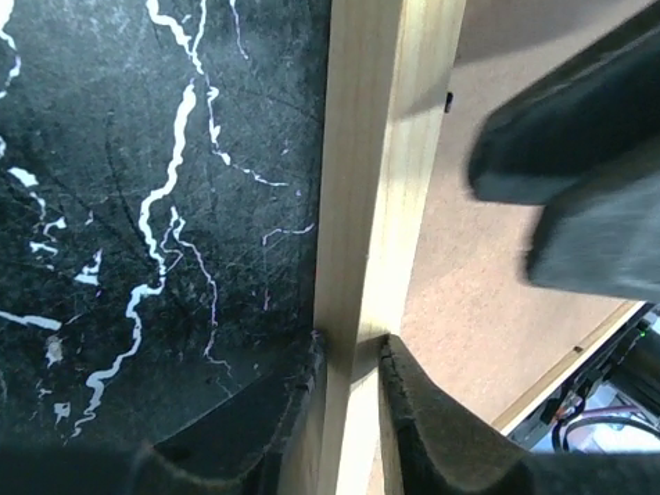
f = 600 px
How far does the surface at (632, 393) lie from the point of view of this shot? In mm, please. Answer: 491mm
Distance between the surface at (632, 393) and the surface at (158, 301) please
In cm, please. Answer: 49.3cm
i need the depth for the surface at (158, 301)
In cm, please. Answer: 10.8cm
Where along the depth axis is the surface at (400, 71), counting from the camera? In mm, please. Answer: 95mm
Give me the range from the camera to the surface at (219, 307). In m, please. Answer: 0.120m
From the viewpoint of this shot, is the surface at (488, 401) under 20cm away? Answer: no
